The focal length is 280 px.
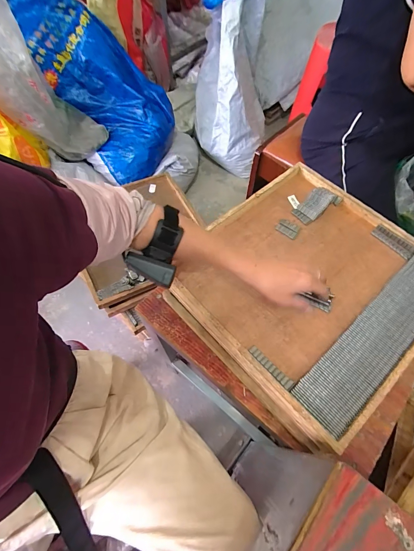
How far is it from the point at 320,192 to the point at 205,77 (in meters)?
1.234

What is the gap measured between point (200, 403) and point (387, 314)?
2.318 feet

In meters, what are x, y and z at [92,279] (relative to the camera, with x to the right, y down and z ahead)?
(-0.341, 0.017, 0.866)

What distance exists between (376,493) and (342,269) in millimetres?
369

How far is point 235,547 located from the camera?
12.74 inches

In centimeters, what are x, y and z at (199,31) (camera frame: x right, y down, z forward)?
(-3.7, -139.4, 172.7)

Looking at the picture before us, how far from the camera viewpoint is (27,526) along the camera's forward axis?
0.364 meters

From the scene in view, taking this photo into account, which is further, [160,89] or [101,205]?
[160,89]

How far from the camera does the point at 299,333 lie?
0.456 metres

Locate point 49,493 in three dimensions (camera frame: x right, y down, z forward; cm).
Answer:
(-19.8, 27.6, 34.7)

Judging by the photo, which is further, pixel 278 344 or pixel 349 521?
pixel 278 344

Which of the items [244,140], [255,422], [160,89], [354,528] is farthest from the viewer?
[244,140]

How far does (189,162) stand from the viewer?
54.69 inches

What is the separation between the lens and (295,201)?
60.3 centimetres

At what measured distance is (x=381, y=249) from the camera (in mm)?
546

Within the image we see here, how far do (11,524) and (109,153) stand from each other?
1.247 meters

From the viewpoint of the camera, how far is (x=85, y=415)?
1.273ft

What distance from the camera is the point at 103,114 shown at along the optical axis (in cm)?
131.8

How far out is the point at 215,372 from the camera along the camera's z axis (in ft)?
1.672

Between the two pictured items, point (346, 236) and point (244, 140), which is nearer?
point (346, 236)

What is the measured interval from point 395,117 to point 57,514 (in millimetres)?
1009

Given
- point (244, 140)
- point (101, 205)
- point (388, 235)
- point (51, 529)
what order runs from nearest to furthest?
point (101, 205) < point (51, 529) < point (388, 235) < point (244, 140)

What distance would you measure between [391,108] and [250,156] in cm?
83.8
